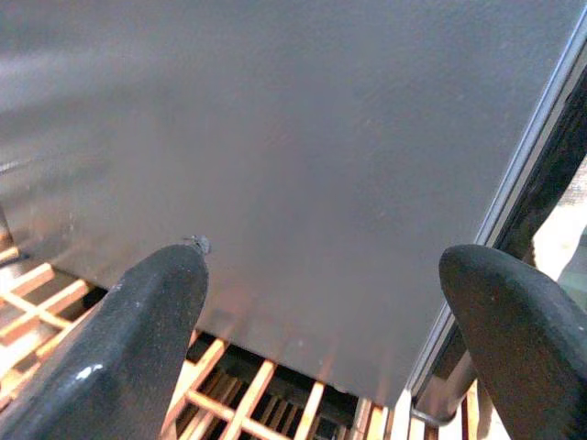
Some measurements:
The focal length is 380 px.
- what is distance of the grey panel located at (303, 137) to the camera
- 20.3 cm
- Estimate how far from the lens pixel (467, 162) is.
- 17.9 cm
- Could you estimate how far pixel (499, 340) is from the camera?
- 7.5 cm
